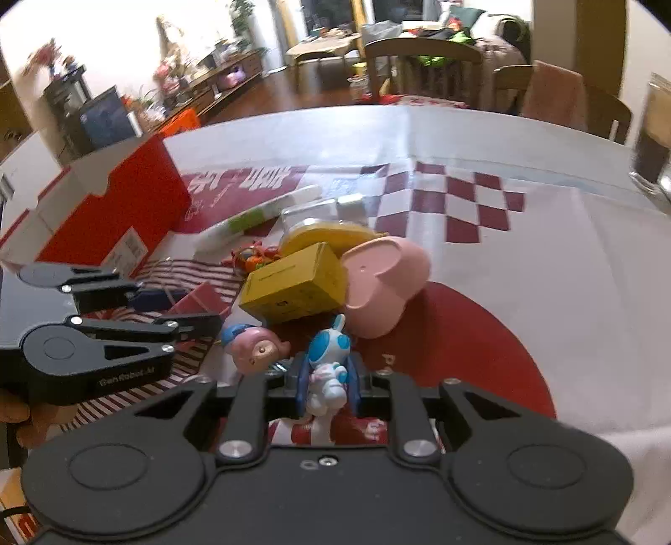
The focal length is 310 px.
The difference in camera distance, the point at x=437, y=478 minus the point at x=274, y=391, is -5 cm.
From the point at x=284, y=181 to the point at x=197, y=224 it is 11 cm.
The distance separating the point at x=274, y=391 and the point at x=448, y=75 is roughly 173 cm.
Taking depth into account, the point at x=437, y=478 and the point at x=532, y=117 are 94 cm apart.
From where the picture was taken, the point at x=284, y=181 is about 35 cm away.
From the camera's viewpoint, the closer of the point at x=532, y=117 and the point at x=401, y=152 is the point at x=401, y=152.
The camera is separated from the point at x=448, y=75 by 125 cm.
